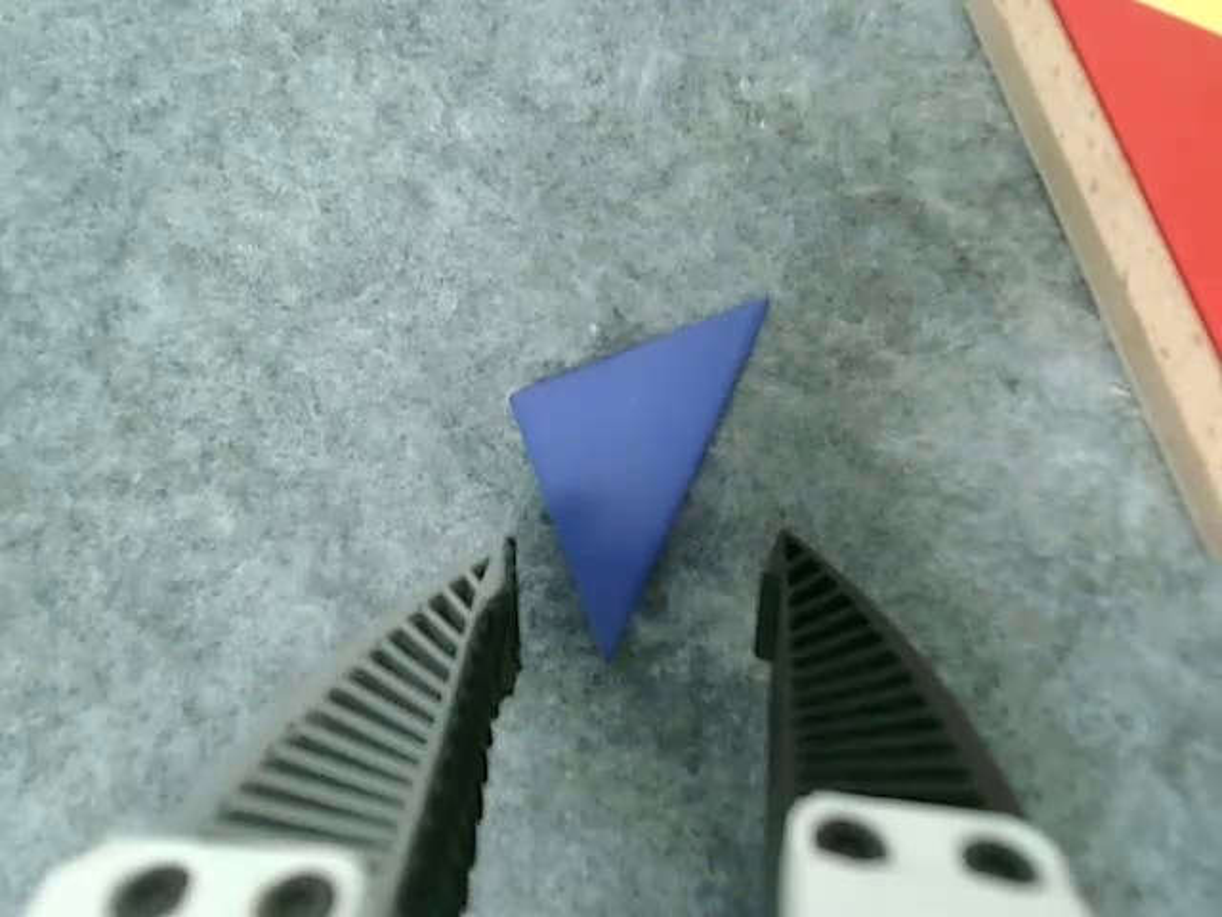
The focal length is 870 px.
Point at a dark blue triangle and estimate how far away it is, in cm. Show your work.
Position in the image: (629, 447)
Opposite edges: (510, 399), (694, 482)
Size in pixels = √((694 − 510)² + (482 − 399)²) = 202 px
Actual size ≈ 3.0 cm
Distance from the camera = focal length × actual size ÷ size in pixels = 870 × 3.0 ÷ 202 = 12.9 cm
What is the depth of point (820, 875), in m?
0.073
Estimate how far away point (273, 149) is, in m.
0.139
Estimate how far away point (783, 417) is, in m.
0.134
